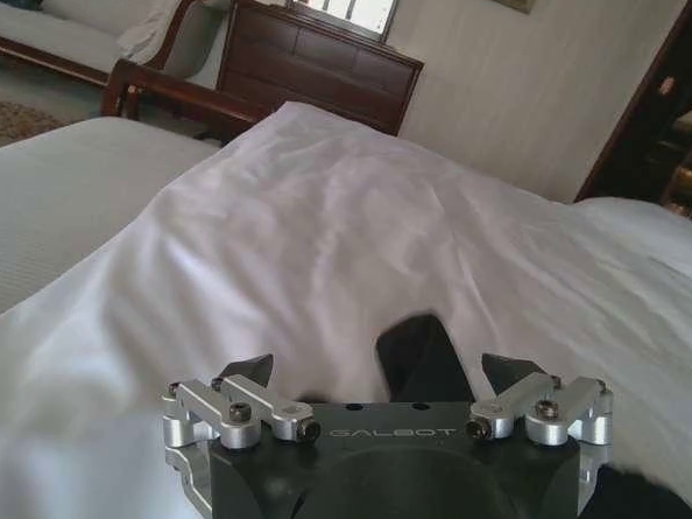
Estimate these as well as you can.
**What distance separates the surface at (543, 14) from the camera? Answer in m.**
2.88 meters

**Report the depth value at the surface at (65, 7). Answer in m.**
2.77 meters

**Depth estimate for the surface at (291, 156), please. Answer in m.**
0.87 meters

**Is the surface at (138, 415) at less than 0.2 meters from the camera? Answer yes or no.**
No

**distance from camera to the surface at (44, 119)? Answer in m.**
2.25 meters

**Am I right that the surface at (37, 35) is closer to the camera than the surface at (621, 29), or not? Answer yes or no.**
Yes

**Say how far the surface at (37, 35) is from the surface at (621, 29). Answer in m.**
3.42 meters

